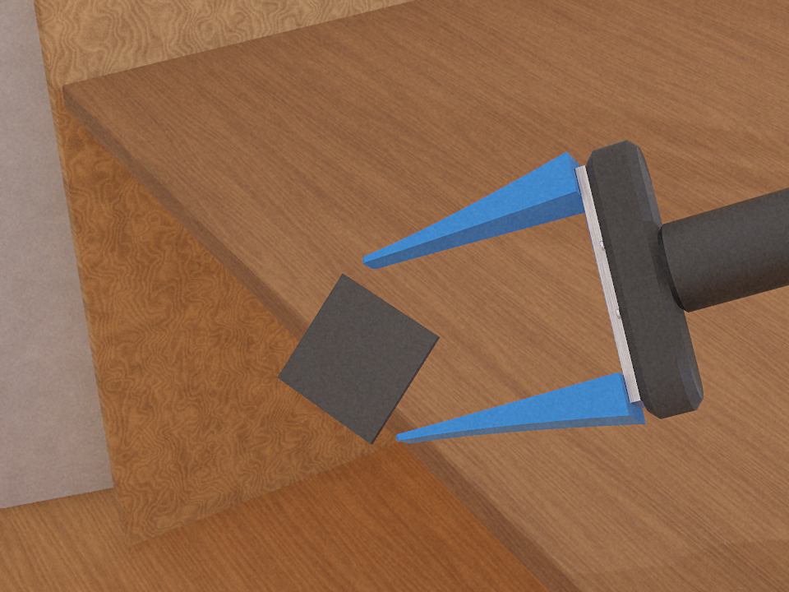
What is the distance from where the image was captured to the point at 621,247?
2.277 ft

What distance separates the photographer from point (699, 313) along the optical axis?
117.6 cm

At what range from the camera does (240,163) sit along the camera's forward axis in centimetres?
142.9

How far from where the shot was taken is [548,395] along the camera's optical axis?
69.6 centimetres

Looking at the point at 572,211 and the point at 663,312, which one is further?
the point at 572,211

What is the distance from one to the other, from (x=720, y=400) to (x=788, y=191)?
42.6cm

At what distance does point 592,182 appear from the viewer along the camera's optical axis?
70.8cm

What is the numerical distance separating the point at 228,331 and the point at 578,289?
0.748 metres

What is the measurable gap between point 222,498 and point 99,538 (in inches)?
6.63

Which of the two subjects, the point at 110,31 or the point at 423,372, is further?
the point at 110,31

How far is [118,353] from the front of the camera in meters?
1.796

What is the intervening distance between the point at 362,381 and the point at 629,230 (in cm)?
15.6

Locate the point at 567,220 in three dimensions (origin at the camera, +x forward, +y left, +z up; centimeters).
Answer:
(131.2, -15.3, 6.7)

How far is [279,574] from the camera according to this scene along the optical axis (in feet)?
6.189

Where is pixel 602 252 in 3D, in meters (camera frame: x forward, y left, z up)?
(0.703, -0.099, 0.020)

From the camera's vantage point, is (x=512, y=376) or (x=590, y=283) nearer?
(x=512, y=376)

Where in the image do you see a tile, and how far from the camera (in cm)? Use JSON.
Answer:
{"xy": [357, 358], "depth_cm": 75.0}

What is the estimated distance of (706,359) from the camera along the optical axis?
1121 millimetres
